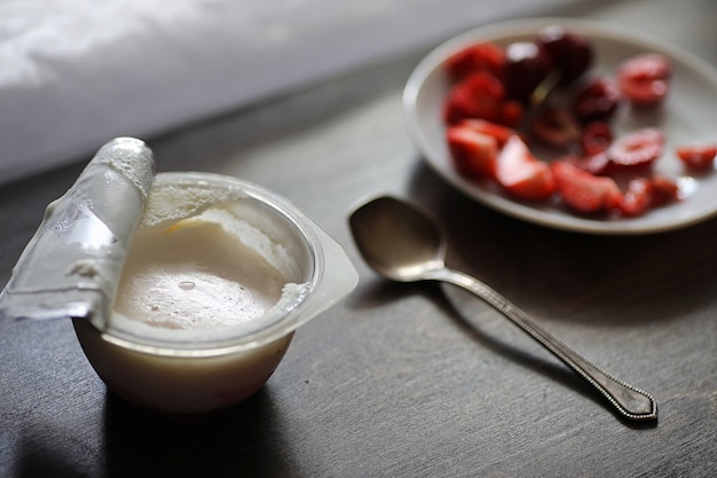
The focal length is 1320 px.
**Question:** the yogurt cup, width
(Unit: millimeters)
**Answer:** 73 millimetres.

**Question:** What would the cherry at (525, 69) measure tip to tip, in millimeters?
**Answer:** 24 millimetres.

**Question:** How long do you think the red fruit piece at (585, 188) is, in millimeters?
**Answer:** 28 millimetres.

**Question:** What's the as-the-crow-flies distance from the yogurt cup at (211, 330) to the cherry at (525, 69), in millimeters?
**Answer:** 227 millimetres.

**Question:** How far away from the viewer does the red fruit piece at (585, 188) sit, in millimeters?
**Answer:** 485 millimetres.

